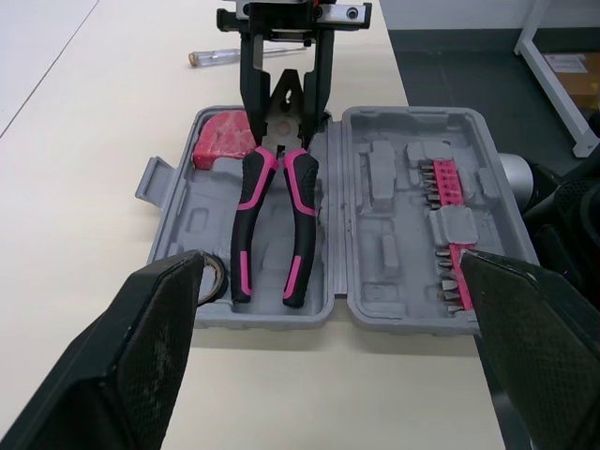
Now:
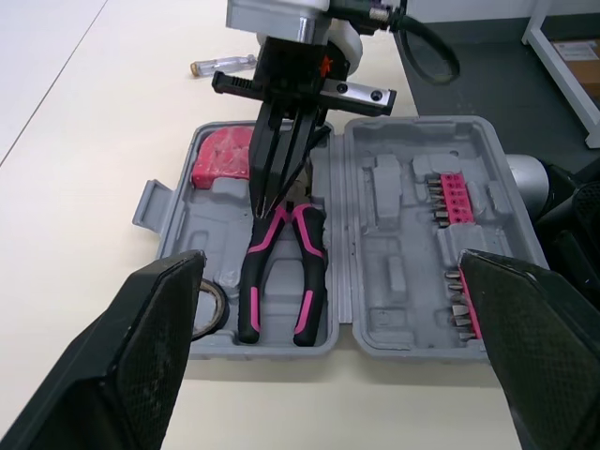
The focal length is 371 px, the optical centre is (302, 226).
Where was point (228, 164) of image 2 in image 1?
[229, 145]
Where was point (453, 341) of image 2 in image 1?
[442, 313]
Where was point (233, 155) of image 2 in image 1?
[234, 137]
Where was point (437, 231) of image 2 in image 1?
[429, 212]
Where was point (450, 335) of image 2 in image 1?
[439, 308]
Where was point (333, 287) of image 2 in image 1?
[329, 261]
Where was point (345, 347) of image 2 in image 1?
[340, 317]
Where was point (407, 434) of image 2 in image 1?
[397, 399]
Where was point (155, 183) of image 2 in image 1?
[157, 160]
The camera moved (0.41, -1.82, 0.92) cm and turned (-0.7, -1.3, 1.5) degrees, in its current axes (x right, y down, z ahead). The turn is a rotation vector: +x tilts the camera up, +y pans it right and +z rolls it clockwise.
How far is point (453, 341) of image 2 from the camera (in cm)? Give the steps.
Same point in image 1: (442, 313)
Lens distortion: small
Without the rotation = (442, 313) rotated by (0.7, 1.3, -1.5) degrees = (453, 305)
Shift in y = 305 - 341 = -36 px
Pixels from centre = 305 - 226 = 79 px
Depth = (focal length * move down - pixels from centre * move ahead) / shift = (371 * (-1.82) - 79 * 0.92) / (-36) = (-675.22 - 72.68) / (-36) = -747.9 / (-36) = 20.8 cm
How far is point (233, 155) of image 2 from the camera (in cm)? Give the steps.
Same point in image 1: (234, 137)
Lens distortion: small
Without the rotation = (234, 137) rotated by (0.7, 1.3, -1.5) degrees = (240, 134)
Shift in y = 134 - 155 = -21 px
Pixels from centre = 134 - 226 = -92 px
Depth = (focal length * move down - pixels from centre * move ahead) / shift = (371 * (-1.82) - (-92) * 0.92) / (-21) = (-675.22 - (-84.64)) / (-21) = -590.58 / (-21) = 28.1 cm
